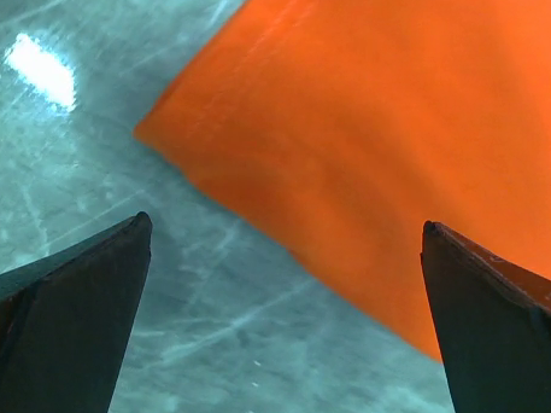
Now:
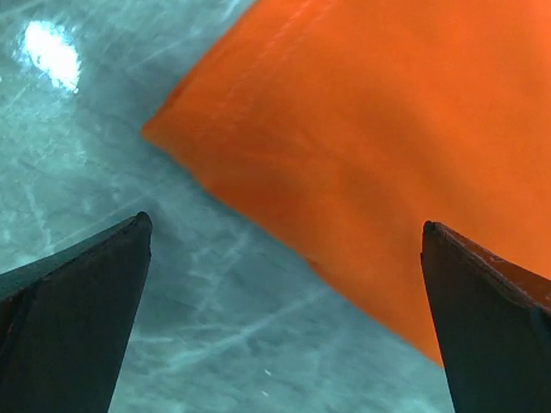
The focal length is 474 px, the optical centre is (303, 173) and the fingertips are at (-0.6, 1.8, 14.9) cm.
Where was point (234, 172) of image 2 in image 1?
[222, 170]
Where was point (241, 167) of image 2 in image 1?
[228, 165]
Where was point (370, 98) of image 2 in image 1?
[348, 99]
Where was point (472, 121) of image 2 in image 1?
[445, 121]
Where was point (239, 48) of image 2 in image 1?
[223, 53]
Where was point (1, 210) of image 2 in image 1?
out of view
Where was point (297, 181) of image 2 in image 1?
[281, 178]
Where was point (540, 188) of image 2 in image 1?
[512, 185]
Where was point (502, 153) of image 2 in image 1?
[475, 152]
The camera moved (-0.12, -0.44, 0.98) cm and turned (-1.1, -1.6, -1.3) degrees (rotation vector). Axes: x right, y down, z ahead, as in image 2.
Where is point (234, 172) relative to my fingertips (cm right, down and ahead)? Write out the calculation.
In image 1: (222, 170)
Lens distortion: small
Without the rotation = (222, 170) rotated by (1.1, 1.6, 1.3) degrees = (236, 159)
Disparity in y = 159 - 172 = -13 px
Pixels from centre = 159 - 173 = -14 px
Depth = (focal length * move down - pixels from centre * move ahead) / disparity = (474 * (-0.44) - (-14) * 0.98) / (-13) = (-208.56 - (-13.72)) / (-13) = -194.84 / (-13) = 15.0 cm
Right of the camera = (x - centre x) * depth / focal length = (234 - 303) * 15.0 / 474 = -2.2 cm
Down from the camera = (y - centre y) * depth / focal length = (172 - 173) * 15.0 / 474 = 0.0 cm
Offset = (right, down, depth) - fingertips = (-2.2, 0.0, 15.0) - (-0.6, 1.8, 14.9) = (-1.6, -1.8, 0.1) cm
Between the fingers? maybe
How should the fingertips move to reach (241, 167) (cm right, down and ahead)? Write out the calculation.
In image 1: (228, 165)
Lens distortion: small
Without the rotation = (228, 165) rotated by (1.1, 1.6, 1.3) degrees = (242, 154)
Disparity in y = 154 - 167 = -13 px
Pixels from centre = 154 - 173 = -19 px
Depth = (focal length * move down - pixels from centre * move ahead) / disparity = (474 * (-0.44) - (-19) * 0.98) / (-13) = (-208.56 - (-18.62)) / (-13) = -189.94 / (-13) = 14.6 cm
Right of the camera = (x - centre x) * depth / focal length = (241 - 303) * 14.6 / 474 = -1.9 cm
Down from the camera = (y - centre y) * depth / focal length = (167 - 173) * 14.6 / 474 = -0.2 cm
Offset = (right, down, depth) - fingertips = (-1.9, -0.2, 14.6) - (-0.6, 1.8, 14.9) = (-1.3, -2.0, -0.3) cm
Between the fingers? maybe
